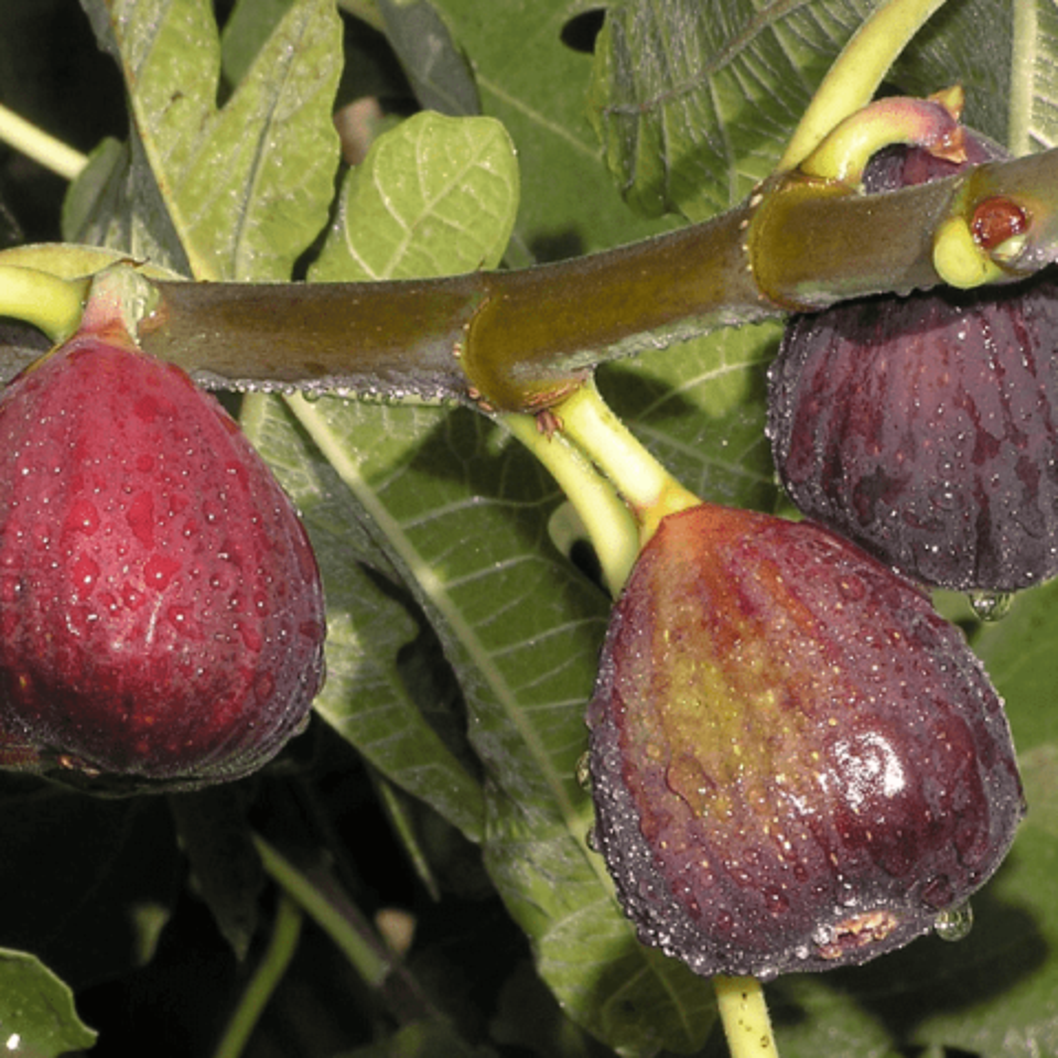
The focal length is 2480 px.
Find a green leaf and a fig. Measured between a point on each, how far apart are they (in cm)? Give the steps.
Green leaf: pixel (424, 203), depth ~ 32.5 cm
Fig: pixel (792, 752), depth ~ 23.9 cm
Gap across the image ~ 7.5 cm
Depth gap = 32.5 - 23.9 = 8.6 cm
Total distance = sqrt(gap across the image**2 + depth gap**2) = sqrt(7.5**2 + 8.6**2) = 11.4 cm
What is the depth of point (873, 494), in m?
0.25
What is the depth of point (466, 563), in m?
0.34
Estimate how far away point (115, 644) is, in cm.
24.1
